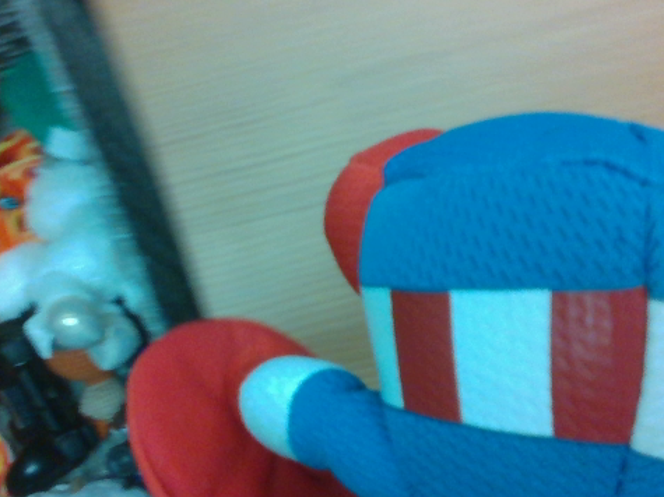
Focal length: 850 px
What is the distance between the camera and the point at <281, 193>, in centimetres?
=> 31.1 centimetres
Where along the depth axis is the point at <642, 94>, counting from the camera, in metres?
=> 0.313 metres
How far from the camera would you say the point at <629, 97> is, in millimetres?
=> 313 millimetres
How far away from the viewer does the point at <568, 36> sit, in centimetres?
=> 31.5 centimetres
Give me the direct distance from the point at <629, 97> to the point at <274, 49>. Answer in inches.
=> 5.1 inches
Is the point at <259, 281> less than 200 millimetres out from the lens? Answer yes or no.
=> No
